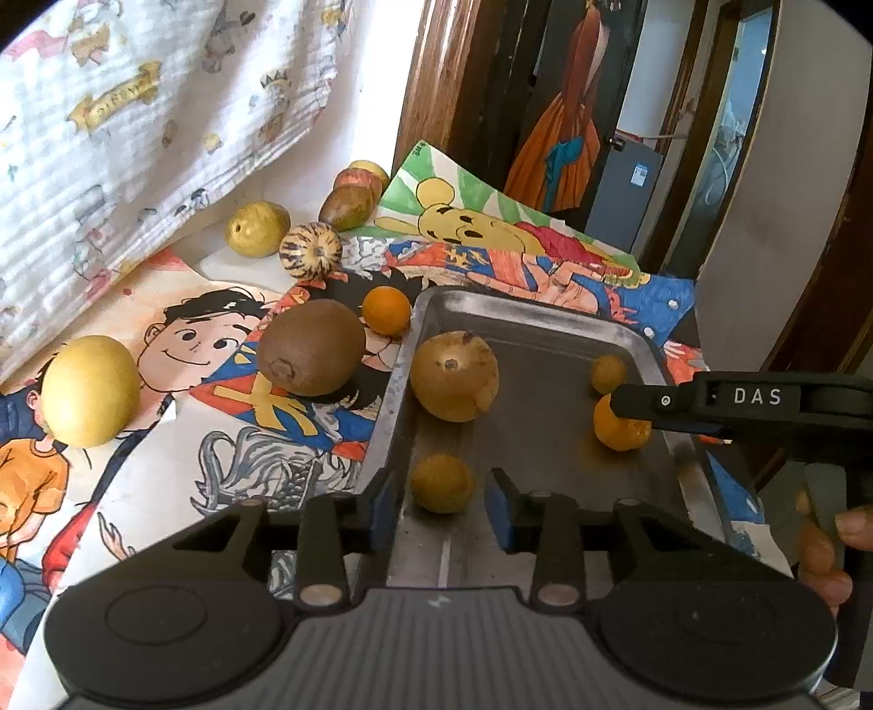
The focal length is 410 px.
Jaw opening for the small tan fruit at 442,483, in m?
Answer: roughly 0.029 m
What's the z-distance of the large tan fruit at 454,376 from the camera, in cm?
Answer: roughly 21.2 cm
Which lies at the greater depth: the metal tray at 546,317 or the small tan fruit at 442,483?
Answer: the metal tray
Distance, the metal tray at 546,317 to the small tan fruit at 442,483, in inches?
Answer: roughly 8.2 in
